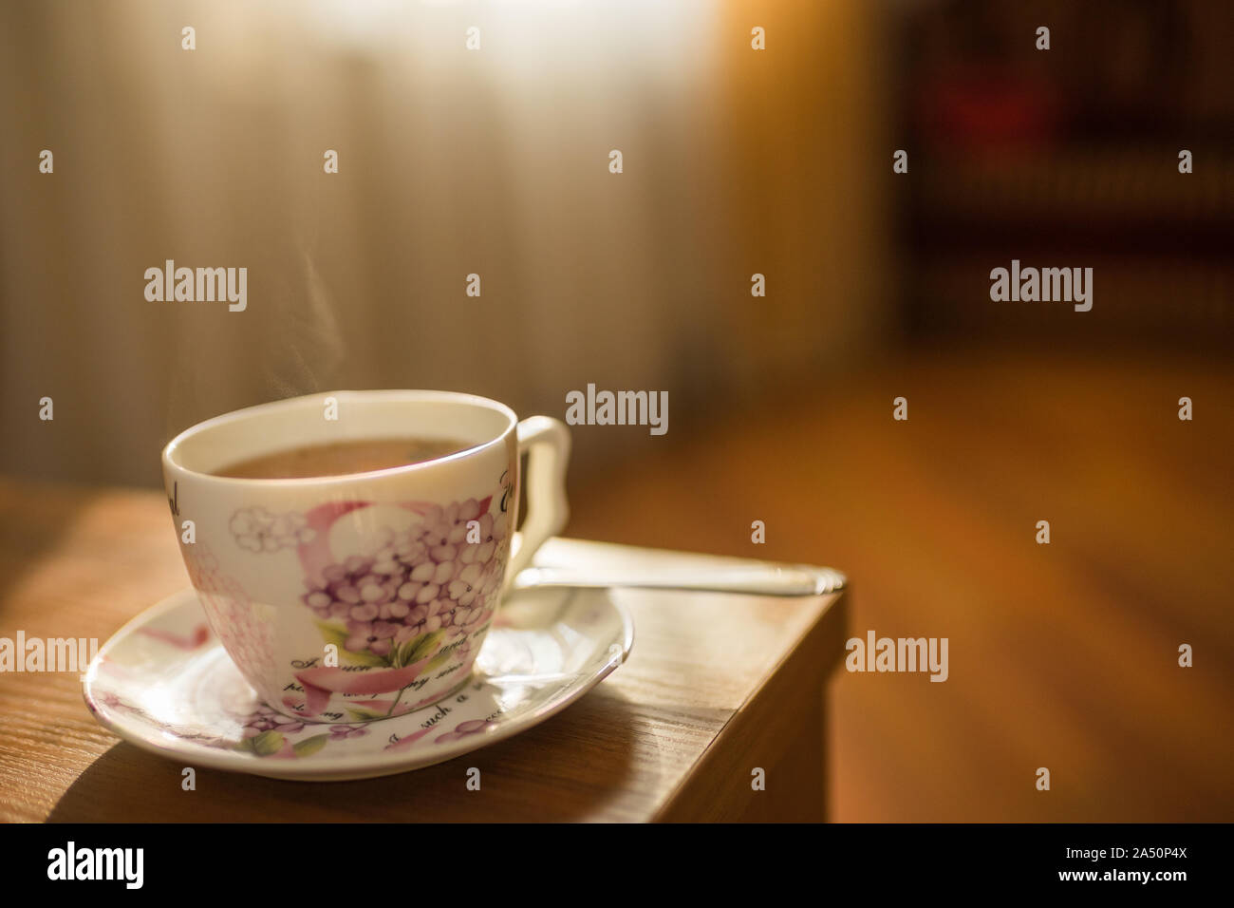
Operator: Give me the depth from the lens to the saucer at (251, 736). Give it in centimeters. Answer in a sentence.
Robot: Its depth is about 39 centimetres.
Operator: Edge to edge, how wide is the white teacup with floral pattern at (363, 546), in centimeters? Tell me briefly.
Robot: Close to 9 centimetres.
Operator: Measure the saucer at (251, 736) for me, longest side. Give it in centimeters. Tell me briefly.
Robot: 14 centimetres.
